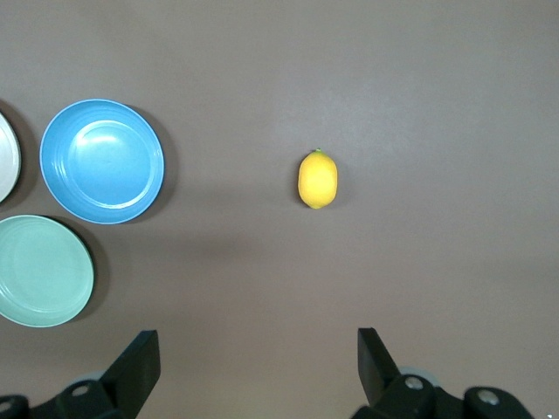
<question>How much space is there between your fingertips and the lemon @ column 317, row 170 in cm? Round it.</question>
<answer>36cm</answer>
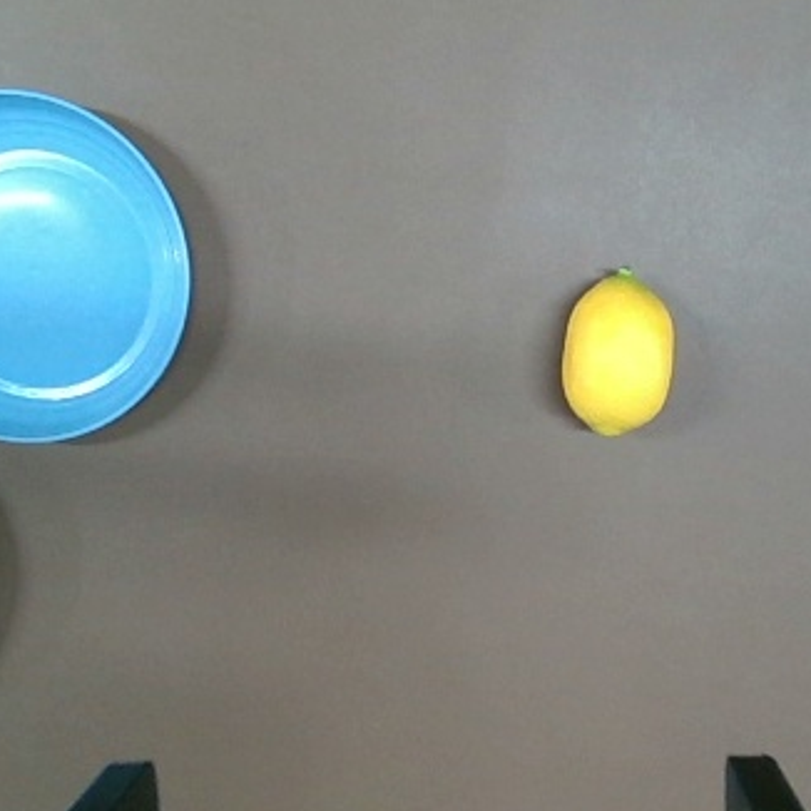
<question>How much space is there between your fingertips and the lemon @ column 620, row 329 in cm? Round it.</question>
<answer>36cm</answer>
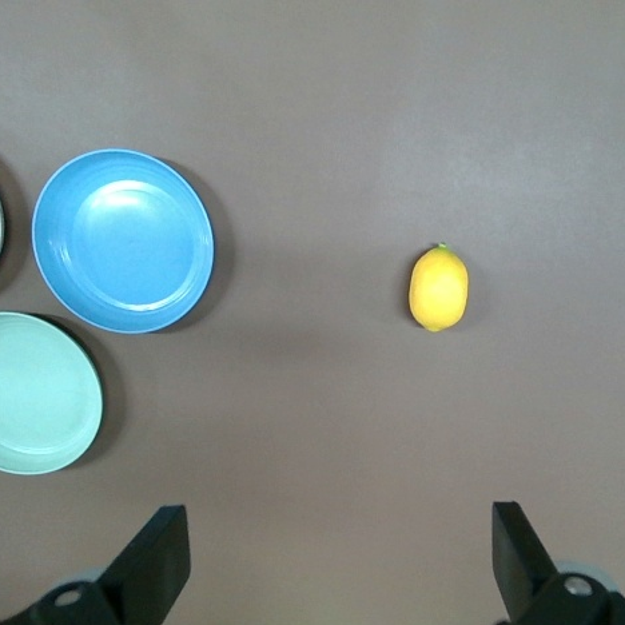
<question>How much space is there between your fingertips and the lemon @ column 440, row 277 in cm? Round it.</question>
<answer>37cm</answer>
